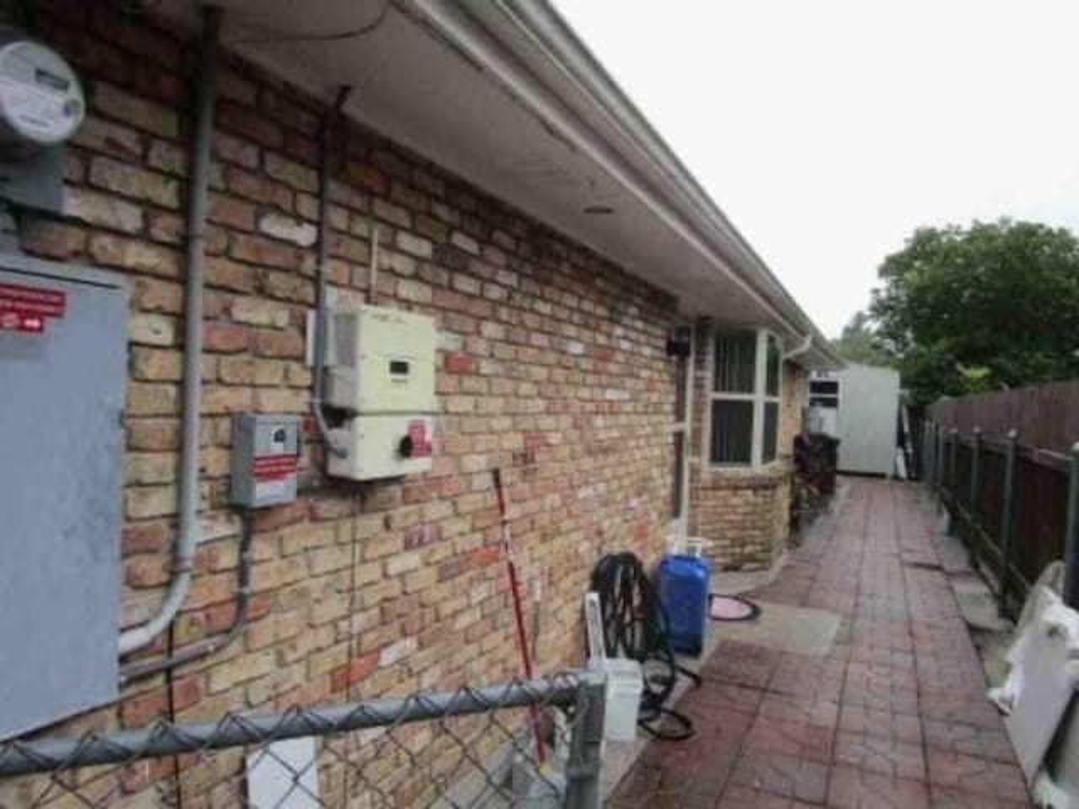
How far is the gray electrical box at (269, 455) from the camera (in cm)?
227.1
